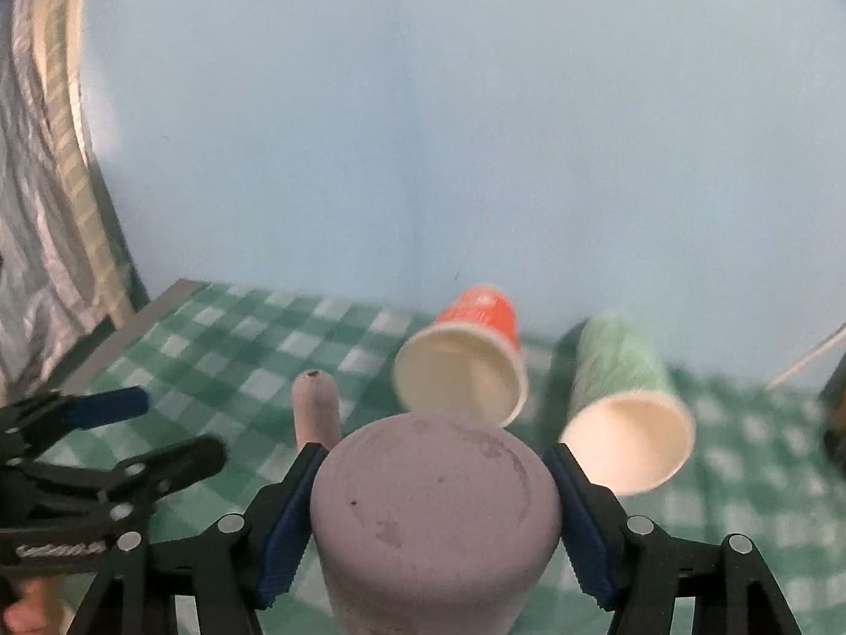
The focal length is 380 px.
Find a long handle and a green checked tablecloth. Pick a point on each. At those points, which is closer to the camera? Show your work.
Long handle: at (315, 411), depth ≈ 13.5 cm
Green checked tablecloth: at (226, 356), depth ≈ 31.9 cm
Comparison: 13.5 < 31.9
Closer to the camera: long handle
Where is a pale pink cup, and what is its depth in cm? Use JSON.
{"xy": [433, 545], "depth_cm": 7.2}
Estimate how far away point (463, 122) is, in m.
0.25
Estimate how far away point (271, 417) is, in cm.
26.6
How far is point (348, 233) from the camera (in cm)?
33.9
